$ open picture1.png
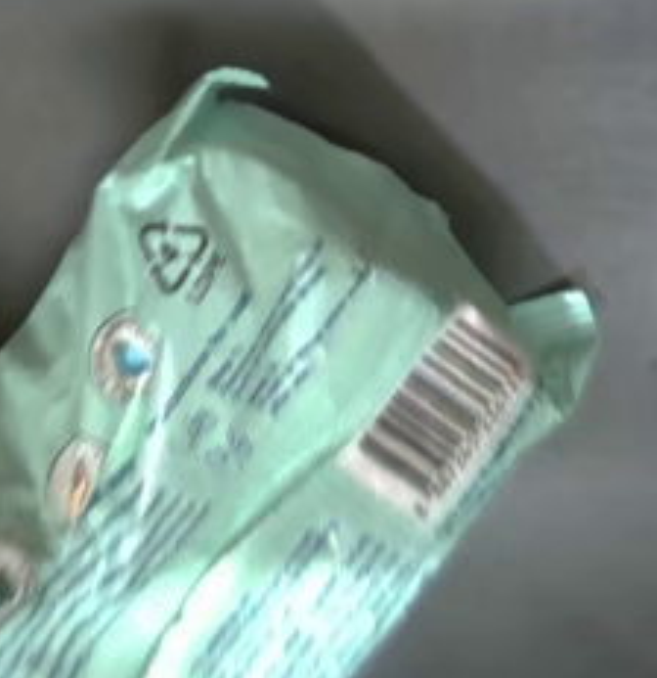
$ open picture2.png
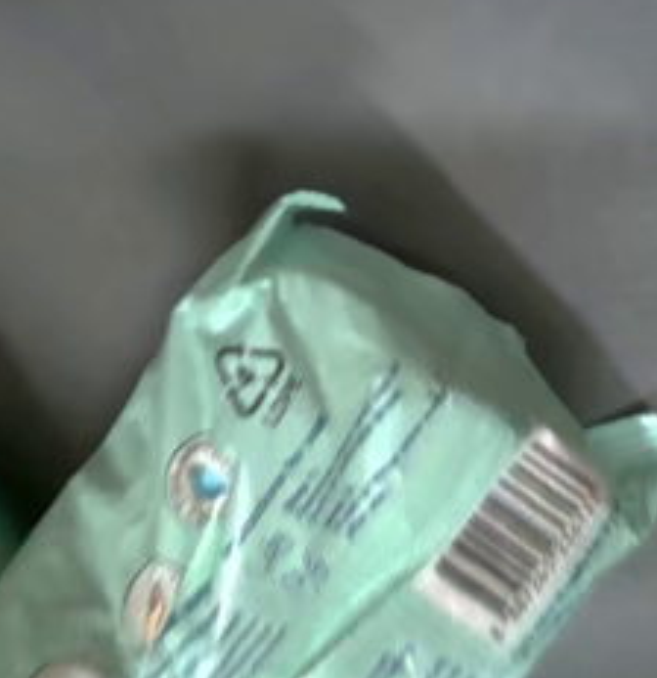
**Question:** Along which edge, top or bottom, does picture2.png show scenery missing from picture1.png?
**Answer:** top

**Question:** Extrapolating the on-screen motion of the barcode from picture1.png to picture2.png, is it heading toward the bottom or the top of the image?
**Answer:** the bottom

